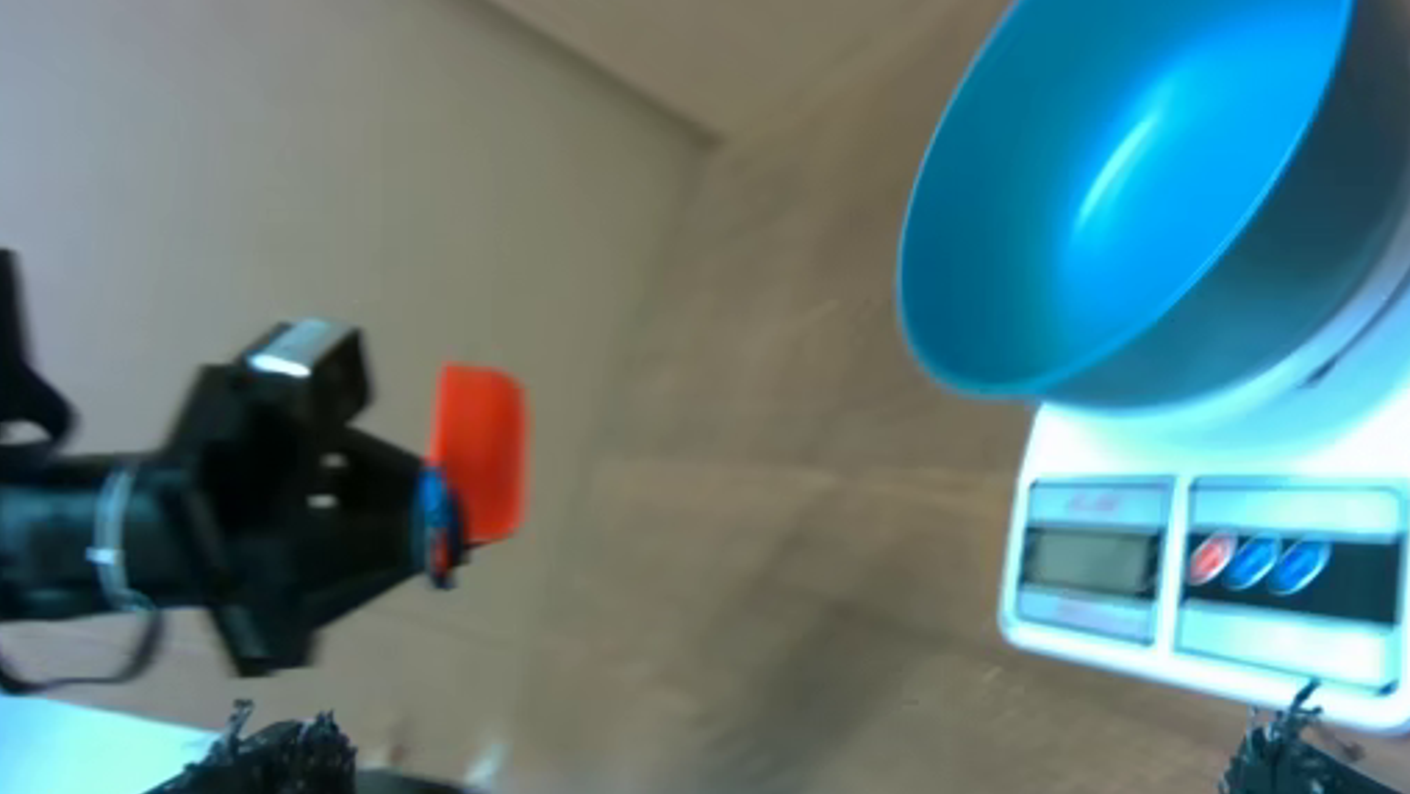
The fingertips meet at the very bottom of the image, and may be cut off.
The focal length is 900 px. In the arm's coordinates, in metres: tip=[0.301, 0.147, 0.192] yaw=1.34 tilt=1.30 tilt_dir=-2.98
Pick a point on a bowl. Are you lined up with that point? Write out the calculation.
Bowl: at (1133, 170)
Where the gripper would land if lowered vertically: below the picture
Offset right in the picture ≈ -0.010 m
Offset up in the picture ≈ 0.251 m
Picture right, in the arm's axes = (cos(yaw), sin(yaw)) = (cos(1.34), sin(1.34)) = (0.229, 0.973)
Picture up, in the arm's axes = (-sin(yaw), cos(yaw)) = (-0.973, 0.229)
Move = offset right · picture right + offset up · picture up = -0.010 · (0.229, 0.973) + 0.251 · (-0.973, 0.229) = (-0.247, 0.048) m
New position = tip + move = (0.301, 0.147) + (-0.247, 0.048) = (0.054, 0.195) m
Distance to move = √((-0.247)² + 0.048²) = 0.252 m
Lined up (within 0.02 m)? 0.252 ≥ 0.02, so no
